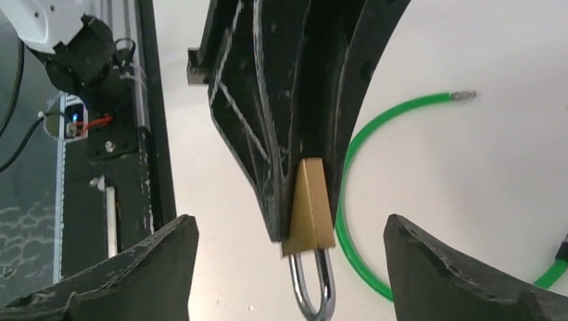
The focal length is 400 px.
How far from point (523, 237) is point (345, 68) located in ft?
1.258

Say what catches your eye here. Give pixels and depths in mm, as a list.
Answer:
- padlock (310, 210): 166 mm

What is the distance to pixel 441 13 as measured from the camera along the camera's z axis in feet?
2.019

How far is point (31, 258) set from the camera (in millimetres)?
501

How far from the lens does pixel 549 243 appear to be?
43.0 cm

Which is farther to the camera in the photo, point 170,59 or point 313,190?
point 170,59

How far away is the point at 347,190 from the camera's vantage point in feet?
1.622

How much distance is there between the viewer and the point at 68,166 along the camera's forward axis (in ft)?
1.840

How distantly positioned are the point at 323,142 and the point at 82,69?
0.420 metres

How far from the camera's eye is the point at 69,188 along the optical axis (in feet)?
1.782

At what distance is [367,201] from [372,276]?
0.093 metres

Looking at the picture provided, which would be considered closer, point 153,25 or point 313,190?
point 313,190

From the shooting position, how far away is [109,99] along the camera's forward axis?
56.5 cm

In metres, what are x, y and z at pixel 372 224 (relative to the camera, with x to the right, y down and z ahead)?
(0.106, 0.076, 0.468)

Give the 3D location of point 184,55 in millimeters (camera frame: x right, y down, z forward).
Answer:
(-156, -165, 641)

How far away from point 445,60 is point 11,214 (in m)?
0.634

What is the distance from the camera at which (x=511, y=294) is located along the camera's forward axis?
7.6 cm
